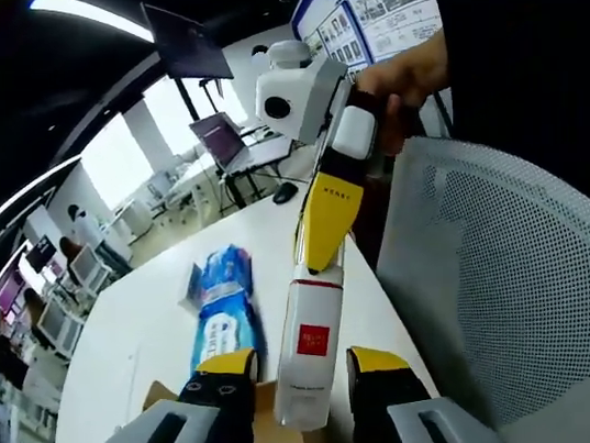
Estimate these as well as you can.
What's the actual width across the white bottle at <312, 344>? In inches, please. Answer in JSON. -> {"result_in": 1}
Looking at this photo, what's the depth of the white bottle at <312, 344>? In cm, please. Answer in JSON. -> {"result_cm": 10}
